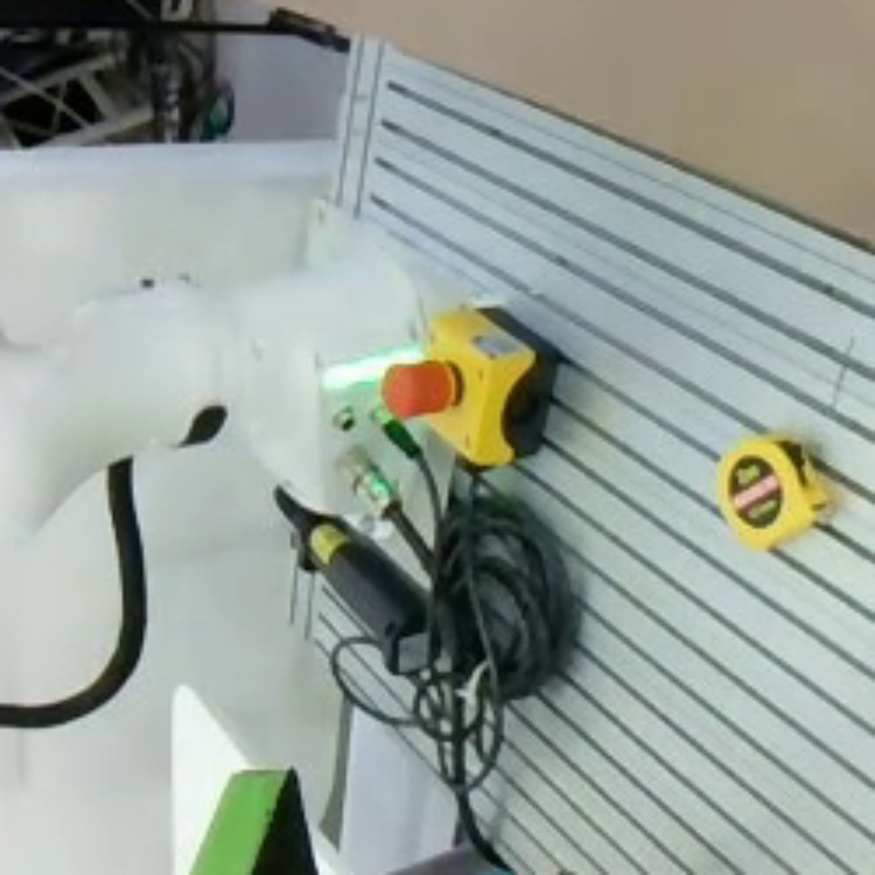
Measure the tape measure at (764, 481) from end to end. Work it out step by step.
True span ≈ 6.0 cm
Endpoints: (742, 440), (796, 538)
Span in the image = √((796 - 742)² + (538 - 440)²) = 112 px
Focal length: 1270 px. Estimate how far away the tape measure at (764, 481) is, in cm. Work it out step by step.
Distance from the camera = focal length · true span / span in the image = 1270 · 6.0 / 112 = 68.0 cm
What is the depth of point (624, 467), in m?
0.80
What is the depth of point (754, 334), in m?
0.70
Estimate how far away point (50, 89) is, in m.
3.22
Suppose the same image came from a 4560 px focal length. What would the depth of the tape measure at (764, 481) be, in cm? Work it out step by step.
Distance from the camera = focal length · true span / span in the image = 4560 · 6.0 / 112 = 244.3 cm
